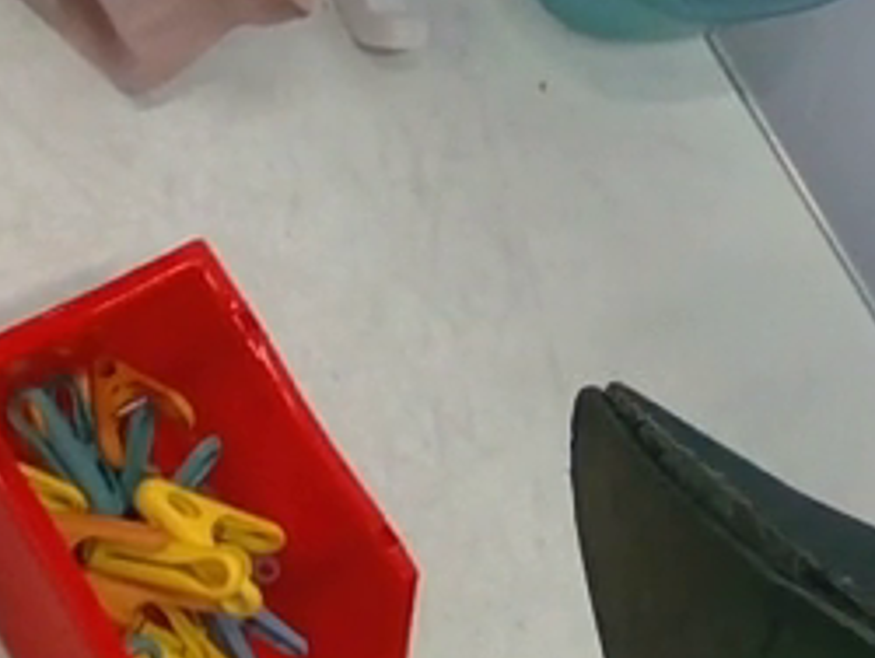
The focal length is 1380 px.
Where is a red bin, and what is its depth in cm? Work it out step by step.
Location: (176, 320)
Edges: (14, 657), (334, 451)
Span in the image = √((334 - 14)² + (657 - 451)²) = 381 px
Actual span ≈ 12.7 cm
Distance from the camera = focal length · actual span / span in the image = 1380 · 12.7 / 381 = 46.0 cm
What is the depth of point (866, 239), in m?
0.91
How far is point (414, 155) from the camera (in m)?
0.69
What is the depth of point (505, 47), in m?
0.76
